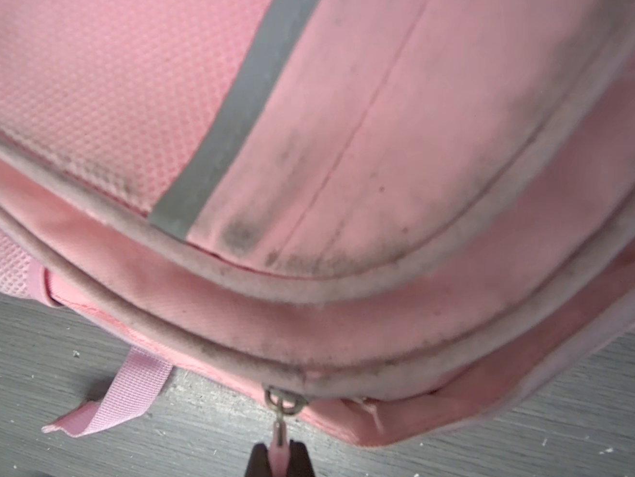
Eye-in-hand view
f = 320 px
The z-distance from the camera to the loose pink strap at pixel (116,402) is 0.185 metres.
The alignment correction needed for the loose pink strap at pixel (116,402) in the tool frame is 0.092 metres to the left and 0.057 metres down.
